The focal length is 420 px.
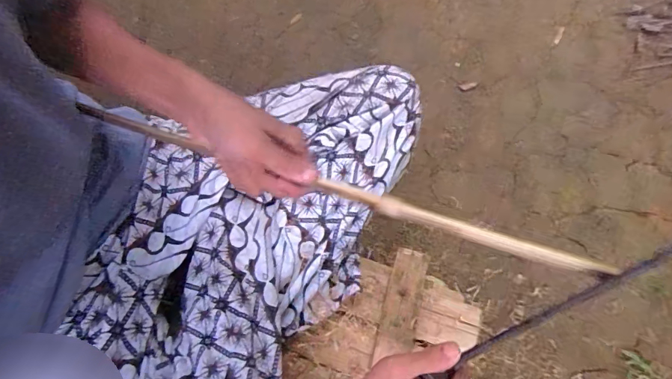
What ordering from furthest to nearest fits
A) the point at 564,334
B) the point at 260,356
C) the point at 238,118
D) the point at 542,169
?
the point at 542,169 > the point at 564,334 > the point at 260,356 > the point at 238,118

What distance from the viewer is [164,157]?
51.8 cm

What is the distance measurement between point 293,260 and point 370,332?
0.139m

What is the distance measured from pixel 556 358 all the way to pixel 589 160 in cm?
58.6

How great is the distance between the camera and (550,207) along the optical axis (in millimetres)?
1171

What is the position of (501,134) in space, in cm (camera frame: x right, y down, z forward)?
(50.3, -16.7, 127.5)

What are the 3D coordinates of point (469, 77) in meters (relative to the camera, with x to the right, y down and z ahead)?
(0.425, -0.356, 1.336)

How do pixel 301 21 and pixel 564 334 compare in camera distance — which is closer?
pixel 564 334

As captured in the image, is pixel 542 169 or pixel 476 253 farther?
pixel 542 169

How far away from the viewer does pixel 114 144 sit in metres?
0.471

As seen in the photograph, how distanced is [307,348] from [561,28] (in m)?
1.451

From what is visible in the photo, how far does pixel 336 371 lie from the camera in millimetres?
543

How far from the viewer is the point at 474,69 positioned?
134.6 centimetres

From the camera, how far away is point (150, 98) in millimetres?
357

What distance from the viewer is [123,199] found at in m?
0.468

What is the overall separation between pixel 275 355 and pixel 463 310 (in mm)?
257

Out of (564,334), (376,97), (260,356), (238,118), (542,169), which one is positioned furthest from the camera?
(542,169)

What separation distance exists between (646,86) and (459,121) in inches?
25.91

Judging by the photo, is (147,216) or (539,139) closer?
(147,216)

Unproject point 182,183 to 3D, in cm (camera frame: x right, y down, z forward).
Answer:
(-18.9, -0.8, 51.8)

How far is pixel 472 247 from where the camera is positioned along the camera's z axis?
3.667 feet

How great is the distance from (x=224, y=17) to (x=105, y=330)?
124.3 centimetres

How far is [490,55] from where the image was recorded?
4.477ft
